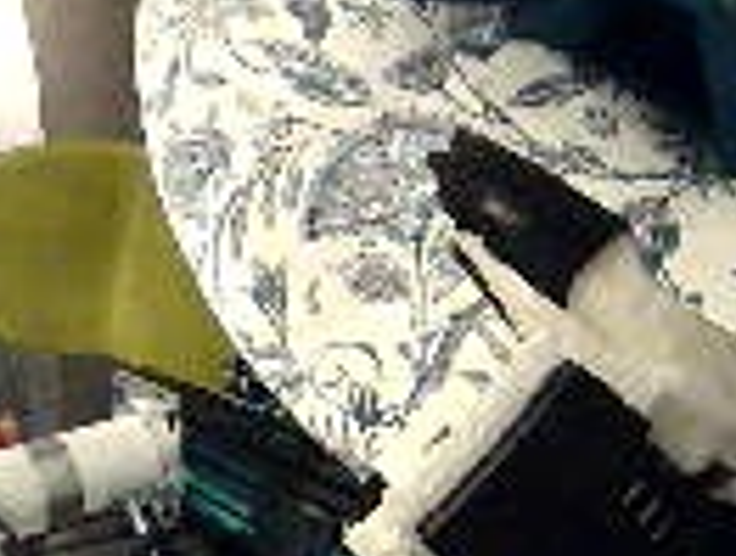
Estimate the real-world distance between the point at [407, 2] and the point at [58, 120]. -> 232.4 cm.
Depth reading at the point at [154, 474]? -> 42.0 cm.
Report the depth value at the point at [47, 395]. -> 189.1 cm.
How far back from the point at [283, 30] is the point at [19, 412] along the optical axis? -> 178.7 cm.
How much distance separates the camera from the point at [154, 81]? -> 36.8 cm.
Give me the direct distance from the point at [154, 81] to the point at [283, 30]. -> 15.4 cm.
Tell me: the point at [407, 2] or the point at [58, 120], which is nearer the camera? -> The point at [407, 2].
